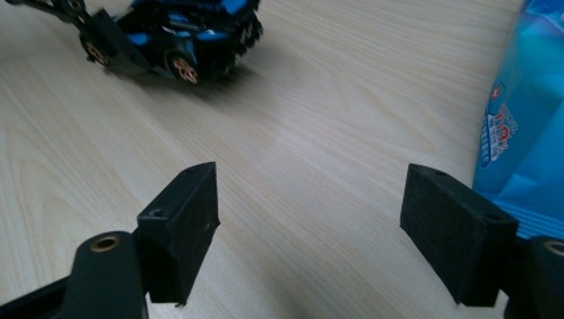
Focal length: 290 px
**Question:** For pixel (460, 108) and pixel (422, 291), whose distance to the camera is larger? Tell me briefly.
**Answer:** pixel (460, 108)

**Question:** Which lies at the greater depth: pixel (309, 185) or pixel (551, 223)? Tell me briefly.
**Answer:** That's pixel (309, 185).

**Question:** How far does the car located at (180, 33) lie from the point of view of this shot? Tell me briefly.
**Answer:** I'd estimate 17.7 centimetres.

